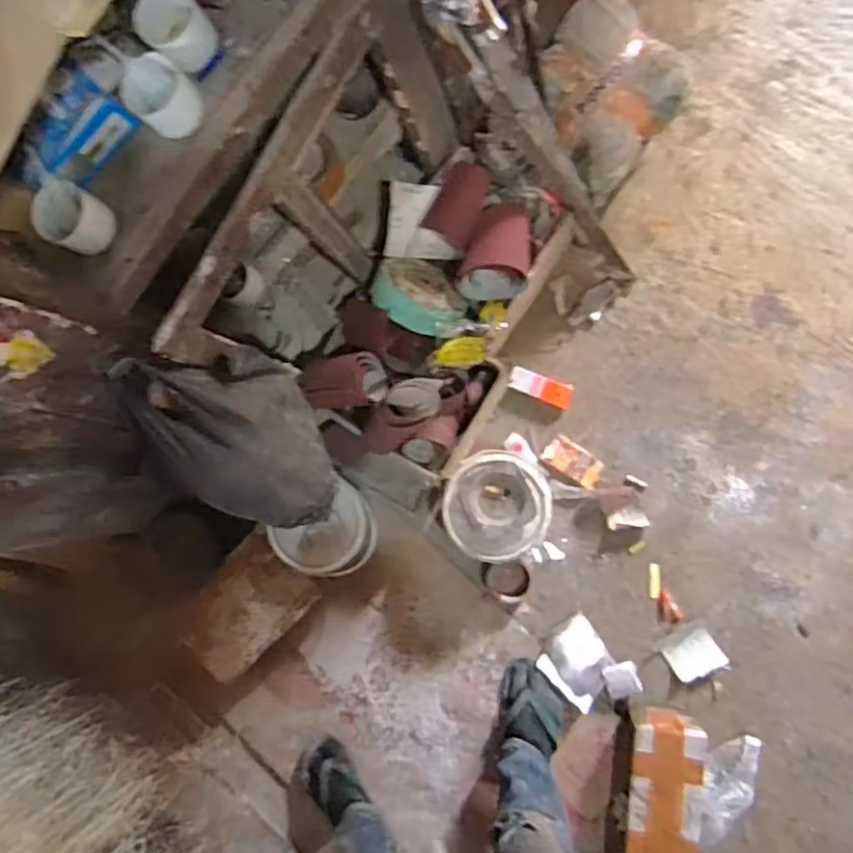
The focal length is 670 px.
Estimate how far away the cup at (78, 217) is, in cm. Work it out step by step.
Opposite edges: (31, 200), (115, 238)
True span ~ 9.9 cm
Span in pixels = sqrt((115 - 31)**2 + (238 - 200)**2) = 92 px
Distance from the camera = focal length * true span / span in pixels = 670 * 9.9 / 92 = 72.1 cm
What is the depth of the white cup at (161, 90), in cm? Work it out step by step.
Opposite edges: (124, 68), (199, 126)
True span ~ 10.2 cm
Span in pixels = sqrt((199 - 124)**2 + (126 - 68)**2) = 95 px
Distance from the camera = focal length * true span / span in pixels = 670 * 10.2 / 95 = 71.9 cm
